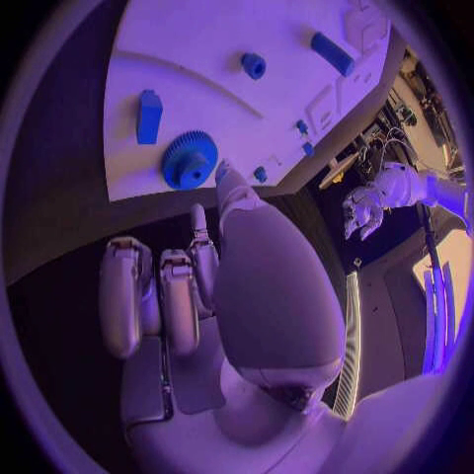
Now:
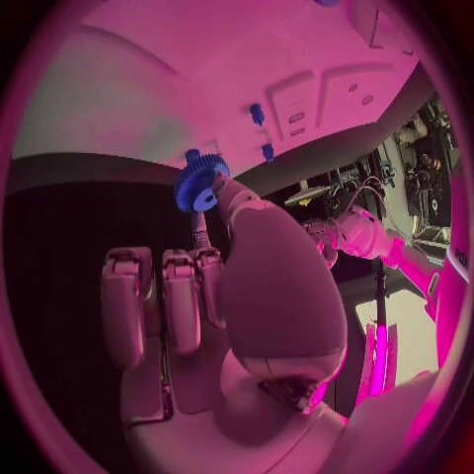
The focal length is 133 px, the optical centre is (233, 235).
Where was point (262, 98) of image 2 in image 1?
[303, 115]
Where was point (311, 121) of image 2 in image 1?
[334, 113]
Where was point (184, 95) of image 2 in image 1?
[262, 130]
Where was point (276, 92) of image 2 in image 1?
[312, 108]
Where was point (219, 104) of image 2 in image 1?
[280, 129]
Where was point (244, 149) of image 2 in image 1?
[291, 153]
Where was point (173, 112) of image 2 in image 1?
[254, 143]
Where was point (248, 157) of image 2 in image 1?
[294, 157]
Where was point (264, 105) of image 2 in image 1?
[305, 119]
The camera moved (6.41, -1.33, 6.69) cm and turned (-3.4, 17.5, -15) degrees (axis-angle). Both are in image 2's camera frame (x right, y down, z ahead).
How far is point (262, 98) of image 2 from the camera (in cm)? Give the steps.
Same point in image 1: (303, 115)
Lens distortion: too large to triangulate
Depth: about 11.4 cm
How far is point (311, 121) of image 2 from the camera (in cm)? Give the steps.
Same point in image 1: (334, 113)
Lens distortion: too large to triangulate
Depth: about 15.7 cm
